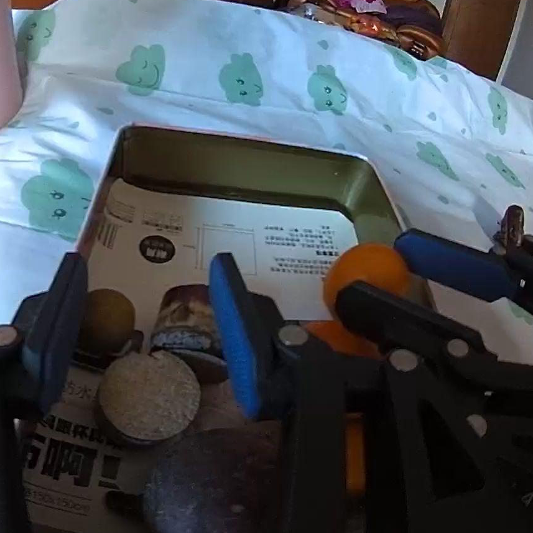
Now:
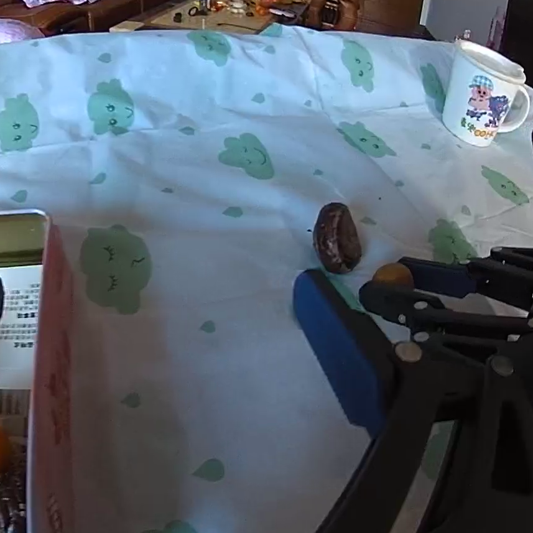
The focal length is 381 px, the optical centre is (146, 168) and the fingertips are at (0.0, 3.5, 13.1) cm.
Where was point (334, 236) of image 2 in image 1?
[519, 228]
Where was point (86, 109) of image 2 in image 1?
[306, 85]
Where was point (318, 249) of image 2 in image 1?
[506, 236]
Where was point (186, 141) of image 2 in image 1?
[390, 135]
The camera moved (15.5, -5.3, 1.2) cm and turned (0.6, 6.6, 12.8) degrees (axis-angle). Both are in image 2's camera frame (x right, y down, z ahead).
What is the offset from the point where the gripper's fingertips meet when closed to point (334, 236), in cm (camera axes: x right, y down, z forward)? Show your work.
In image 1: (519, 228)
Lens distortion: too large to triangulate
Estimated depth ≈ 19.8 cm
Right of the camera ≈ 10.9 cm
Down from the camera ≈ 3.9 cm
Offset = (right, down, depth) - fingertips = (10.9, 3.9, 19.8) - (0.0, 3.5, 13.1) = (10.9, 0.4, 6.7) cm
Would the fingertips close on that exact spot? no
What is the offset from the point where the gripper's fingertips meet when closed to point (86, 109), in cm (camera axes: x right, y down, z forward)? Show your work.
In image 1: (306, 85)
Lens distortion: too large to triangulate
Estimated depth ≈ 35.7 cm
Right of the camera = (x - centre x) × depth / focal length = (86 - 146) × 35.7 / 381 = -5.6 cm
Down from the camera = (y - centre y) × depth / focal length = (109 - 168) × 35.7 / 381 = -5.5 cm
Offset = (right, down, depth) - fingertips = (-5.6, -5.5, 35.7) - (0.0, 3.5, 13.1) = (-5.6, -9.0, 22.6) cm
Would the fingertips close on that exact spot? no
